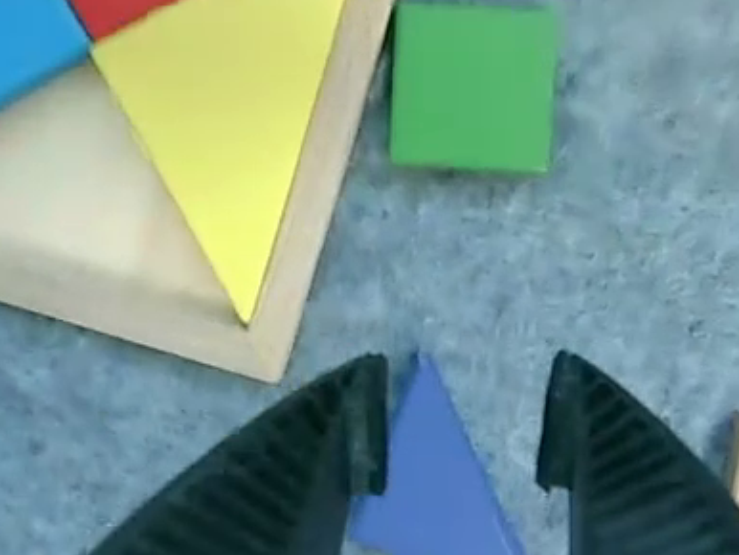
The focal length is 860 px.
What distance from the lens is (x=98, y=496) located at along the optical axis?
21.5 cm

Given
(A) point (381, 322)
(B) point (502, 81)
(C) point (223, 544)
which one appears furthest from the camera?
(A) point (381, 322)

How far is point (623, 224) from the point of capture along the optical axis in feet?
0.648

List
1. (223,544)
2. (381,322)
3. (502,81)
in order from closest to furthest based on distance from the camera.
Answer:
(223,544) → (502,81) → (381,322)

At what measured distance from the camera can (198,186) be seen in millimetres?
193

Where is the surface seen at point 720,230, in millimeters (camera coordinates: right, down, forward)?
(82, -11, 196)

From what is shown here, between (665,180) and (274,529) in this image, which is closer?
(274,529)

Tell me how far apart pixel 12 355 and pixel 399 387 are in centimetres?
9.0

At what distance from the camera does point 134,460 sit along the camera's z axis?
0.213 meters

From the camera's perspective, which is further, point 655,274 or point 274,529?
point 655,274

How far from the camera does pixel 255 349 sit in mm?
199

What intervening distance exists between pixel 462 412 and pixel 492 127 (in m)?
0.068

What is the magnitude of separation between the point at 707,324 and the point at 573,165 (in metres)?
0.050

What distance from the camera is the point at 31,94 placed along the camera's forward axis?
19.9cm

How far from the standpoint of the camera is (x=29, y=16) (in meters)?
0.189

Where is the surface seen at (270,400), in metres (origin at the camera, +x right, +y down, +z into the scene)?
(-0.023, 0.029, 0.209)

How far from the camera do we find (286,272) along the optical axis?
0.196 m

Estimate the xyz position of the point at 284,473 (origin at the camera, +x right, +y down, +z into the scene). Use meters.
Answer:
(-0.010, 0.022, 0.101)

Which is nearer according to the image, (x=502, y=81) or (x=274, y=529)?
(x=274, y=529)

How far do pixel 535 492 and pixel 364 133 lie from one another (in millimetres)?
95

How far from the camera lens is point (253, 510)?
95mm

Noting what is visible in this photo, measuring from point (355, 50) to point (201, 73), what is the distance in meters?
0.034
